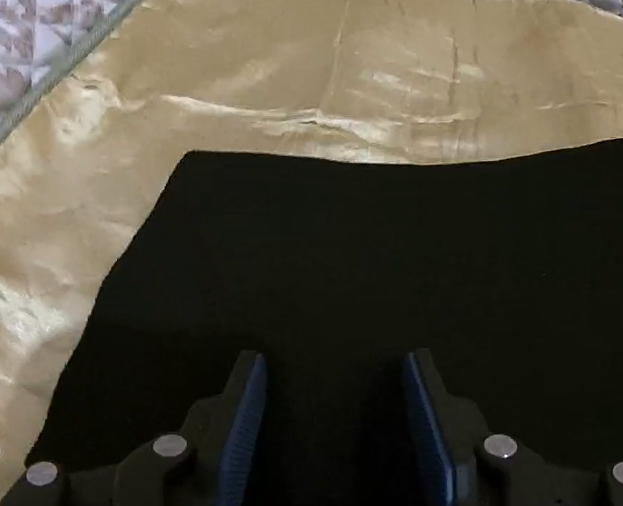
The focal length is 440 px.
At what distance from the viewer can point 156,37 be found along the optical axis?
0.921ft

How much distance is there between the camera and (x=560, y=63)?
249 millimetres

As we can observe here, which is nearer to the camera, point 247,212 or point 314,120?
point 247,212

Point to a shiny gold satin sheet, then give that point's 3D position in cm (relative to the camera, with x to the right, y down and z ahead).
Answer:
(339, 62), at (1.6, -11.9, 25.7)

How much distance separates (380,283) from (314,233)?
1.28 inches

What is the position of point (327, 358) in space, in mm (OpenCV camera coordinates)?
(5, 32, 130)

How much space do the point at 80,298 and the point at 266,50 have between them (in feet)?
0.667

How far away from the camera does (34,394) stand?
126 millimetres

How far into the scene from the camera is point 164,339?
0.448ft

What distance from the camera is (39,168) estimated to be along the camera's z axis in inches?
8.16

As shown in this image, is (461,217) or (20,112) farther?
(20,112)

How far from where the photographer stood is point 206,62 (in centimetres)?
26.7

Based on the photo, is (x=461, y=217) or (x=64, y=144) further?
(x=64, y=144)

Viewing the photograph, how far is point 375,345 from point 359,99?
0.153m

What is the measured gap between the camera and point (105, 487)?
69 mm

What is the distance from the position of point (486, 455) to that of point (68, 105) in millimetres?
271

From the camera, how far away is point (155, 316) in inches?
5.61

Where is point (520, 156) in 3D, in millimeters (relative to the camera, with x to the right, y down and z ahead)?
(95, -44, 182)
